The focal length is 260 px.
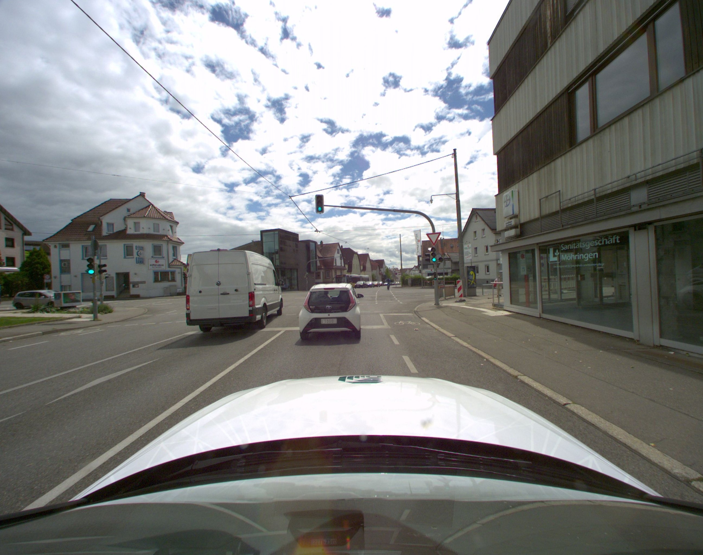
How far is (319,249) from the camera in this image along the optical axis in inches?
2543

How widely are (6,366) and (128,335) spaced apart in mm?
3124

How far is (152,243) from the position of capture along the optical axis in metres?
33.9

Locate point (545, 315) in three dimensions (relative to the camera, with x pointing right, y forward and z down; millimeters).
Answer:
(5717, 7935, 1185)

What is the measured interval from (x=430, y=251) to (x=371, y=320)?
7317cm

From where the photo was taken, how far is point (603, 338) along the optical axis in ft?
18.7

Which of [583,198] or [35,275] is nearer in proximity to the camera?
[583,198]

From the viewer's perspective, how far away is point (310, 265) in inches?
1997

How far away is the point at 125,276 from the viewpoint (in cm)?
3507

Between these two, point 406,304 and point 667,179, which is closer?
point 667,179

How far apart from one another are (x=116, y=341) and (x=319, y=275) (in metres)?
53.9

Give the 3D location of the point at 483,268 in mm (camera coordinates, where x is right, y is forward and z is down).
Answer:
(20677, 42648, -1109)

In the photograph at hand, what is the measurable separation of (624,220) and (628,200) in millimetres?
570

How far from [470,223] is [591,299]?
37823mm

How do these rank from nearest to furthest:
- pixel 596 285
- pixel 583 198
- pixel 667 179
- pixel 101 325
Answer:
pixel 667 179 < pixel 583 198 < pixel 596 285 < pixel 101 325

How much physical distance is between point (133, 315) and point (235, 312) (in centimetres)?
1265

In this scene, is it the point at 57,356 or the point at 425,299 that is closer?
the point at 57,356

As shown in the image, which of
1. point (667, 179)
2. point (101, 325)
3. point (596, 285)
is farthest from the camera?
point (101, 325)

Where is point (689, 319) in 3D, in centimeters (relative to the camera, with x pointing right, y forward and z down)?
(812, 641, 104)

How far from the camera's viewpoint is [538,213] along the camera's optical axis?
7845 mm

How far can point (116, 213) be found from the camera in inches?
1336

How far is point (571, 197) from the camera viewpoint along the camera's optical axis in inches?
256

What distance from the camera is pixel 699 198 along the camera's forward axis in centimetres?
397
